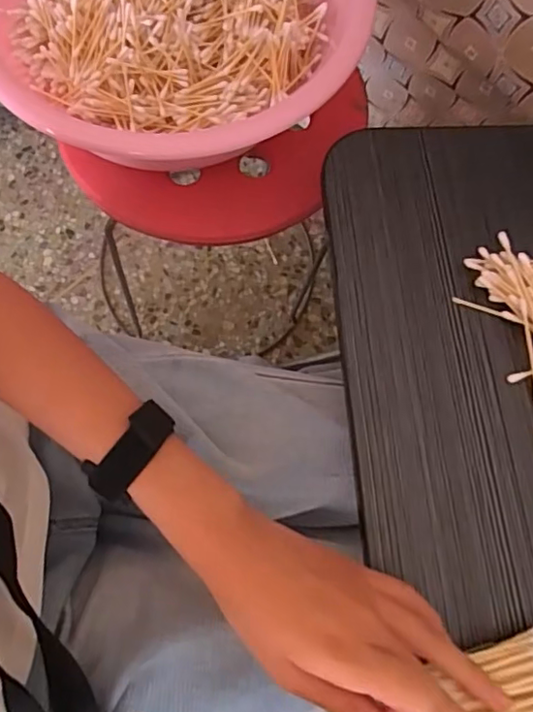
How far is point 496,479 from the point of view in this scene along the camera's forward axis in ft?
1.326

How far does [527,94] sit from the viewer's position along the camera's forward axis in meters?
0.595

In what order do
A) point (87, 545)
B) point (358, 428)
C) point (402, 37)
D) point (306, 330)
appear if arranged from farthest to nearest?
point (306, 330) > point (402, 37) > point (87, 545) > point (358, 428)

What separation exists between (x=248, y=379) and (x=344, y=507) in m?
0.112

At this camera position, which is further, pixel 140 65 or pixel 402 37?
pixel 402 37

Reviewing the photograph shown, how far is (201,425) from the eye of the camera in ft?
1.435

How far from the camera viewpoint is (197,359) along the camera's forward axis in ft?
1.489

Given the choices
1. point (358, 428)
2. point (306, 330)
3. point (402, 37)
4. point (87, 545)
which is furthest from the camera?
point (306, 330)

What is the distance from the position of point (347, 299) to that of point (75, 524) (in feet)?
0.911

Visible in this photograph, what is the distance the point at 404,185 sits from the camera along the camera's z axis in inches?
17.61

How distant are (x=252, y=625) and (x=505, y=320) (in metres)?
0.259

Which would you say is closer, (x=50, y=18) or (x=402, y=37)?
(x=50, y=18)

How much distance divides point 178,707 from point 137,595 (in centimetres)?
7.1

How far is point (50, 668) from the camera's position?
0.377 metres

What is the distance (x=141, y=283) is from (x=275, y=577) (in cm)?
67.5

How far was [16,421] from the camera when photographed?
0.406 metres

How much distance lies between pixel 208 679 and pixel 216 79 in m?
0.438

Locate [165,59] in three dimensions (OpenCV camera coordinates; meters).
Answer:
(-0.086, -0.253, 0.432)

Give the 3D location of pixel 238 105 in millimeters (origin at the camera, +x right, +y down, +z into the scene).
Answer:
(-24, -210, 437)

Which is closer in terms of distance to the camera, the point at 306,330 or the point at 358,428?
the point at 358,428

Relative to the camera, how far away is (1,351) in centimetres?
31.5

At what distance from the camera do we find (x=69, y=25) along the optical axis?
40.9 centimetres

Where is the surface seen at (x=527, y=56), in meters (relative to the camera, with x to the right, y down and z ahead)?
(0.256, -0.303, 0.561)
